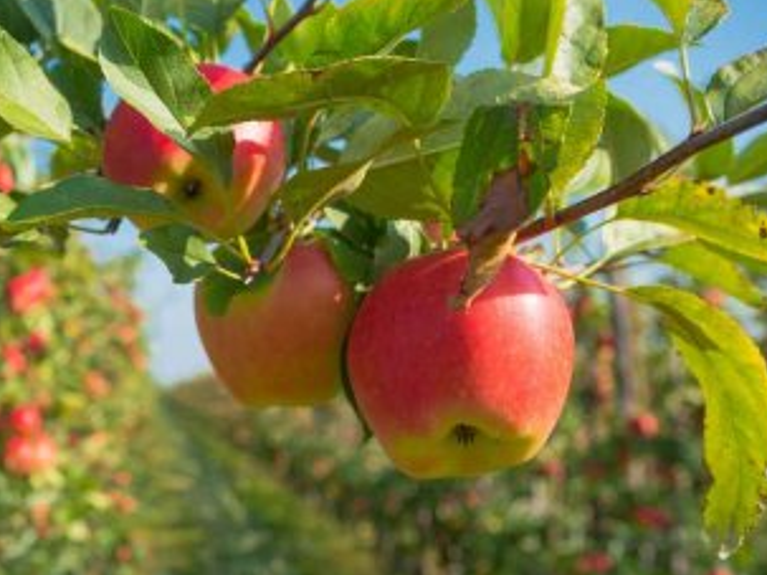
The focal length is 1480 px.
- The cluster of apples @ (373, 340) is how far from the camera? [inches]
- Around 19.9 inches.
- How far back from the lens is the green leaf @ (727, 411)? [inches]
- Somewhere near 20.1 inches.
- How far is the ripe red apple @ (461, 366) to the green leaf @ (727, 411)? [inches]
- 3.8 inches or so.
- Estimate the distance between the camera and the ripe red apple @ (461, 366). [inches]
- 19.7 inches or so.
